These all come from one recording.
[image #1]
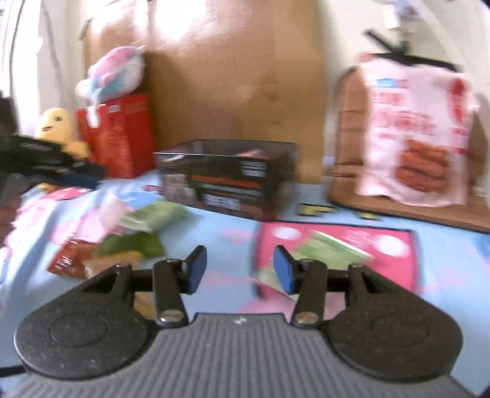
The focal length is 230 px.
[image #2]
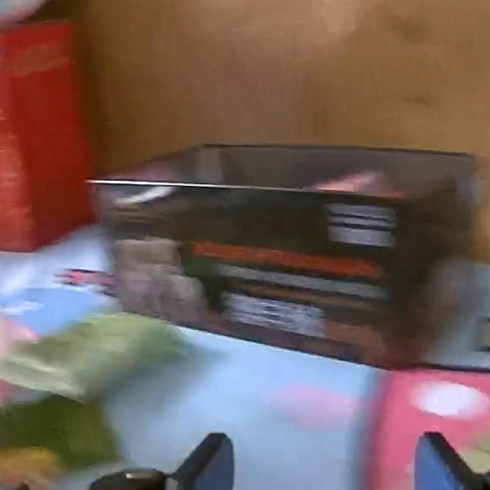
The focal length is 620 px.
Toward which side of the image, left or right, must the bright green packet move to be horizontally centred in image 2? right
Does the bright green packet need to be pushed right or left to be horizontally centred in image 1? right
